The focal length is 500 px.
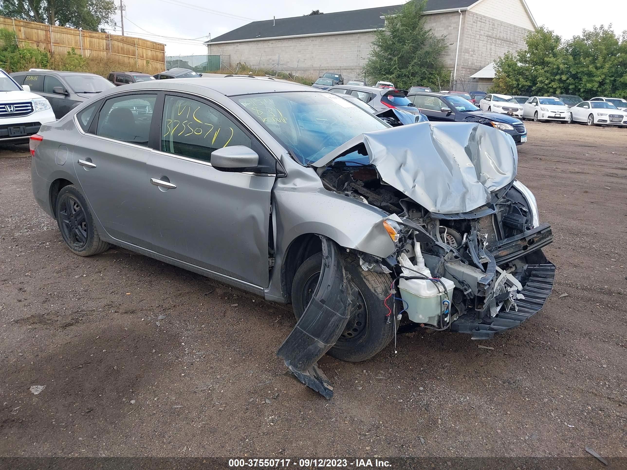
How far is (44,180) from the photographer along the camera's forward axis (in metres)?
5.18

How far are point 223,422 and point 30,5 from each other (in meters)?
52.9

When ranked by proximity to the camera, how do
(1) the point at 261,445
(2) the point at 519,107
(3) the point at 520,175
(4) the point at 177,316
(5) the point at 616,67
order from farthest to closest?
(5) the point at 616,67
(2) the point at 519,107
(3) the point at 520,175
(4) the point at 177,316
(1) the point at 261,445

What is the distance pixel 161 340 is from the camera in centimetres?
371

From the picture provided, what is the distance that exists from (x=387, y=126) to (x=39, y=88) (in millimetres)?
12542

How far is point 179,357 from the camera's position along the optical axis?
3494mm

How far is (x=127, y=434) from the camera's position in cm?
276

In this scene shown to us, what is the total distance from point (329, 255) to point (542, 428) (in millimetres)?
1540

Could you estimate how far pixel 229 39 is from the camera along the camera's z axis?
190ft

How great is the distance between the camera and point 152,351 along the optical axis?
3566 millimetres

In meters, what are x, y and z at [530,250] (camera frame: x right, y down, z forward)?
(1.61, 0.11, 3.74)

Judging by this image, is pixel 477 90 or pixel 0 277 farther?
pixel 477 90

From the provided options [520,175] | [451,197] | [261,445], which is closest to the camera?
[261,445]

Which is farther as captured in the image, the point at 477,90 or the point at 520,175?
the point at 477,90

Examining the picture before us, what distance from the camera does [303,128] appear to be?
3.96 m

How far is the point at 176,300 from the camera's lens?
4.35 meters

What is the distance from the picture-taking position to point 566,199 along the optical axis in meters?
8.46

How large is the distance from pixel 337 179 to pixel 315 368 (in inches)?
52.1

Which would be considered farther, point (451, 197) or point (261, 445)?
point (451, 197)

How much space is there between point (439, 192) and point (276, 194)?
1.10 meters

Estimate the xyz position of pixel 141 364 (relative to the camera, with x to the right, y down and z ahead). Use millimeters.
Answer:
(-1167, 875, 3412)

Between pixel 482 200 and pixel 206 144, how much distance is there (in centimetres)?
208

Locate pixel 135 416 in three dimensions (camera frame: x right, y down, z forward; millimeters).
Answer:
(-1028, 1047, 2904)
